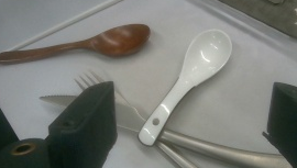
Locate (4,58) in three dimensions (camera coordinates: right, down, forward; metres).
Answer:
(-0.166, -0.030, 0.292)

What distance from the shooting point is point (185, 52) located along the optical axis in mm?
258

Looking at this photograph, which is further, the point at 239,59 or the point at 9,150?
the point at 239,59

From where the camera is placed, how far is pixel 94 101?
0.082m

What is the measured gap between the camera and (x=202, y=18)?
0.278 m

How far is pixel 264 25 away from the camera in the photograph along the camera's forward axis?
25.6 centimetres

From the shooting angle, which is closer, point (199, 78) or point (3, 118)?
point (199, 78)

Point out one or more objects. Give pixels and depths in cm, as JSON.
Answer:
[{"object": "metal knife", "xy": [223, 150], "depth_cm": 19.0}, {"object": "white ceramic spoon", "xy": [196, 70], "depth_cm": 22.7}, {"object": "wooden spoon", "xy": [97, 41], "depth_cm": 26.6}]

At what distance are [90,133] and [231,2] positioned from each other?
25.3 cm

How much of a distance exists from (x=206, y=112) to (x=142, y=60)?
90mm

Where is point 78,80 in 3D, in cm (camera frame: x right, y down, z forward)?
(-7.4, -0.4, 26.3)

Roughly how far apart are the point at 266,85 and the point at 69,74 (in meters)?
0.206

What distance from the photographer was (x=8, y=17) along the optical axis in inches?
13.38

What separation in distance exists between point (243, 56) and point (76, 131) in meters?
0.216

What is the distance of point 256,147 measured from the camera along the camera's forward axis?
19.4 centimetres

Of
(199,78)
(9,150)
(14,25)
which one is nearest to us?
(9,150)

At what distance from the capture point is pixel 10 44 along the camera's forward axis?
311 mm

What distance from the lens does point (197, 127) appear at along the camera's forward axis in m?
0.212
